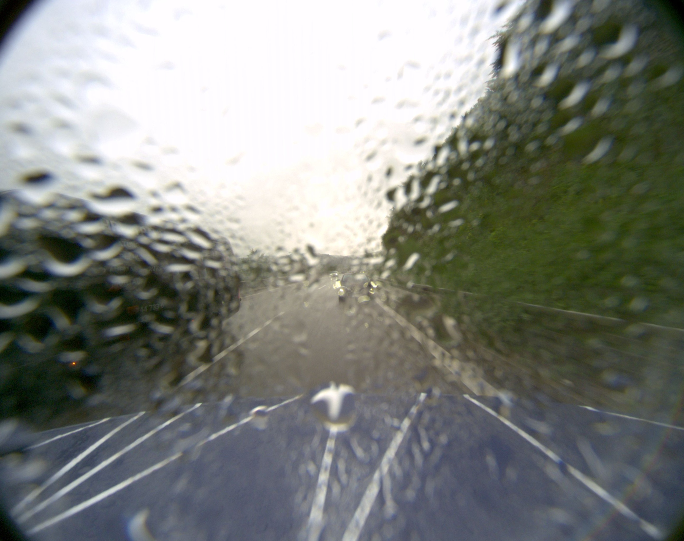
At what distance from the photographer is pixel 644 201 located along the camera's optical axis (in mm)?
5036

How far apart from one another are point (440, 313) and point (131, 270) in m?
6.92

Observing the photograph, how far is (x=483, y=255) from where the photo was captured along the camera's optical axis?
1118cm

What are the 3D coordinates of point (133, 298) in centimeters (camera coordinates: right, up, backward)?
(-309, -38, -353)

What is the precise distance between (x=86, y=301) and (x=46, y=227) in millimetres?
890

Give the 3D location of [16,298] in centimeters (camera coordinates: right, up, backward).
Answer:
(-327, -25, -240)

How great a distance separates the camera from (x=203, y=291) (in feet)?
17.6

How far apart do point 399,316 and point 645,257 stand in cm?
603

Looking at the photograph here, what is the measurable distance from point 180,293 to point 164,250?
33.5 inches

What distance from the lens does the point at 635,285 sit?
11.9 feet

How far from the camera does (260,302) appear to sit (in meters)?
13.3

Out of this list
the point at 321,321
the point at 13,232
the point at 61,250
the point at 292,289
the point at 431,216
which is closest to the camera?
the point at 13,232

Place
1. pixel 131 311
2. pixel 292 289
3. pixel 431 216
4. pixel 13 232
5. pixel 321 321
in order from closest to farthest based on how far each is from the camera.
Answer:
pixel 13 232 → pixel 131 311 → pixel 321 321 → pixel 292 289 → pixel 431 216

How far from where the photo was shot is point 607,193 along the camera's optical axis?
7.10 meters

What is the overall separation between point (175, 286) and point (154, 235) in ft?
3.14

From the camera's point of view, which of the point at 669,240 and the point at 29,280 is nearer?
the point at 29,280

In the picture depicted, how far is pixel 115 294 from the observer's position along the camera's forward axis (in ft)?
10.6

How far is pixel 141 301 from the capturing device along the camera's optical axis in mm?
3687

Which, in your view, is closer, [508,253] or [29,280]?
[29,280]

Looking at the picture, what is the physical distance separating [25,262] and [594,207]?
41.6 feet

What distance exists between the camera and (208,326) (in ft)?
17.7

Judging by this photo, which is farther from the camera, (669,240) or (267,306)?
(267,306)

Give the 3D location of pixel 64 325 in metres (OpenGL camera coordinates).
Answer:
(-2.96, -0.55, -2.55)
